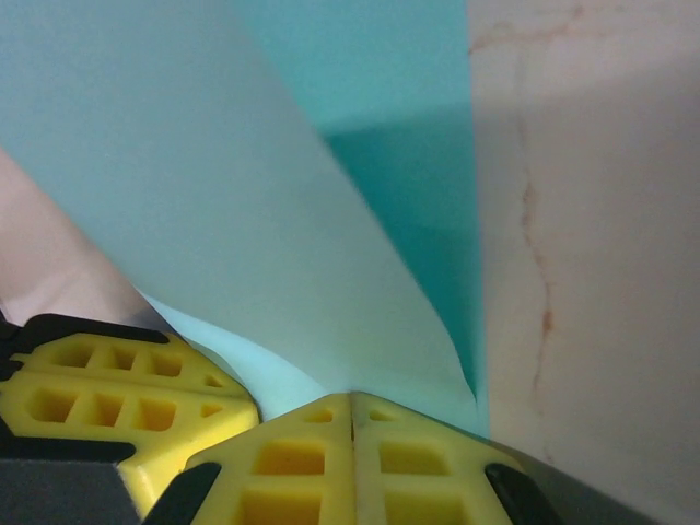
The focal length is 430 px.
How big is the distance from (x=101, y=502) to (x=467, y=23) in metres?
0.12

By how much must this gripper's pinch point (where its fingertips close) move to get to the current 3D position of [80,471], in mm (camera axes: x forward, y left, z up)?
(0, 60, -13)

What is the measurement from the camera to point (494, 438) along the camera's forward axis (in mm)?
70

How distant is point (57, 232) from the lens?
20.9 centimetres

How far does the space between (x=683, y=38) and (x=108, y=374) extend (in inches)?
5.31

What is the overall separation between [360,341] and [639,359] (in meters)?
0.04

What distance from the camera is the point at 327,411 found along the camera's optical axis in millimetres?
82

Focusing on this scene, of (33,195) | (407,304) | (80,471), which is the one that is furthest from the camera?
(33,195)

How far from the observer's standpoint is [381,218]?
65mm

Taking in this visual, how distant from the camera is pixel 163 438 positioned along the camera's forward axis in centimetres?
10.6

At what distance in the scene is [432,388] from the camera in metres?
0.07

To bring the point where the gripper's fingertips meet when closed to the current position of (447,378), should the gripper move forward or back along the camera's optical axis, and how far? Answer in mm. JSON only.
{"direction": "back", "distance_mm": 23}

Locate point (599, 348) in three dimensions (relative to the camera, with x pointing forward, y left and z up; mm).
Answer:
(52, -31, -10)

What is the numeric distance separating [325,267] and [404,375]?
24 millimetres

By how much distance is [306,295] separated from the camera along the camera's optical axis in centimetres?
8.3

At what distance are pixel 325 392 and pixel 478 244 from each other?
56 millimetres

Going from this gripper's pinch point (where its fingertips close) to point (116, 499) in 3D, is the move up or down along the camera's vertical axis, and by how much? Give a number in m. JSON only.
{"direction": "down", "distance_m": 0.021}

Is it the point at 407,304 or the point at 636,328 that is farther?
the point at 407,304

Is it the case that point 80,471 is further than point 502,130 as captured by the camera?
Yes

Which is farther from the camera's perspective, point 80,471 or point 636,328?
point 80,471

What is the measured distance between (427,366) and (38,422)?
0.09 m

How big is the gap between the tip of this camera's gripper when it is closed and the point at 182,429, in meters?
0.05

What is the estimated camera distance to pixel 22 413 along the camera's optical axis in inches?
3.90

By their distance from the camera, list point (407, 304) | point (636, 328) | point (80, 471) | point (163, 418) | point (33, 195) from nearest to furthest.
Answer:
1. point (636, 328)
2. point (407, 304)
3. point (80, 471)
4. point (163, 418)
5. point (33, 195)

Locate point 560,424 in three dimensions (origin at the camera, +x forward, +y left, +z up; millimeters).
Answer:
(60, -30, -23)

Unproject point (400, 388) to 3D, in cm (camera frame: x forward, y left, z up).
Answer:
(7.9, -1.0, -2.3)

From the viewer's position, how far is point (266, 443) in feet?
0.23
